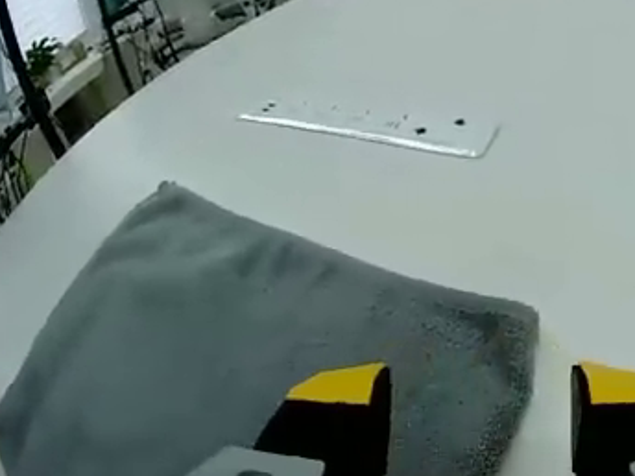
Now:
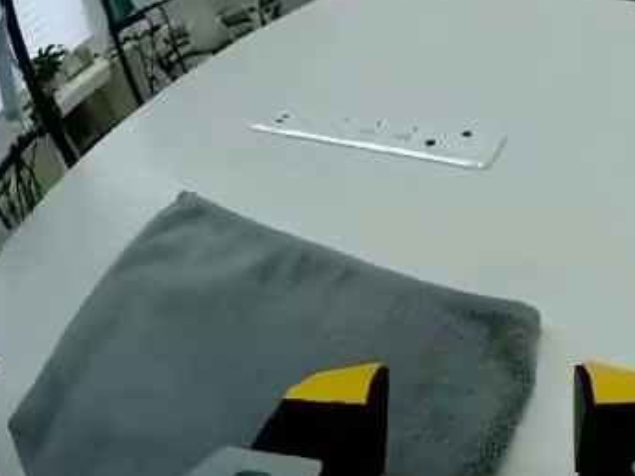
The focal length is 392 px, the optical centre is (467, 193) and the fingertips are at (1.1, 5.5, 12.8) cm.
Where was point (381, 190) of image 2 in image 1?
[368, 180]
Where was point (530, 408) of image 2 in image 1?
[527, 414]
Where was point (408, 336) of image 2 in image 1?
[393, 337]
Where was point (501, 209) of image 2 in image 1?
[495, 201]
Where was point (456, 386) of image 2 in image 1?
[446, 394]
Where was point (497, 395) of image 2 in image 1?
[491, 404]
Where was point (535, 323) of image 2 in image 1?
[533, 325]
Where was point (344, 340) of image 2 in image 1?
[324, 341]
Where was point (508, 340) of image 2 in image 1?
[503, 343]
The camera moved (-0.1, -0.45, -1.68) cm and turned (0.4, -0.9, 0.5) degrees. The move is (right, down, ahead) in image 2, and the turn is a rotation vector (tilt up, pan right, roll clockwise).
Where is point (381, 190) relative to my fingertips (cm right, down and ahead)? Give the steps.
In image 1: (368, 180)
Lens distortion: small
With the camera's turn undone = (368, 180) rotated by (-0.4, 0.9, -0.5) degrees = (374, 184)
Disparity in x = 374 - 381 = -7 px, too small to triangulate
Estimated depth ≈ 30.6 cm
Right of the camera ≈ -6.9 cm
Down from the camera ≈ -0.2 cm
Offset = (right, down, depth) - fingertips = (-6.9, -0.2, 30.6) - (1.1, 5.5, 12.8) = (-8.0, -5.7, 17.8) cm
Between the fingers? no
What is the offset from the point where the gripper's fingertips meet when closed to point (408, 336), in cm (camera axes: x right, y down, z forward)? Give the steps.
In image 1: (393, 337)
Lens distortion: small
With the camera's turn undone = (393, 337) rotated by (-0.4, 0.9, -0.5) degrees = (400, 340)
Disparity in x = 400 - 408 = -8 px, too small to triangulate
Estimated depth ≈ 20.8 cm
Right of the camera ≈ -3.3 cm
Down from the camera ≈ 8.1 cm
Offset = (right, down, depth) - fingertips = (-3.3, 8.1, 20.8) - (1.1, 5.5, 12.8) = (-4.4, 2.6, 8.0) cm
Between the fingers? no
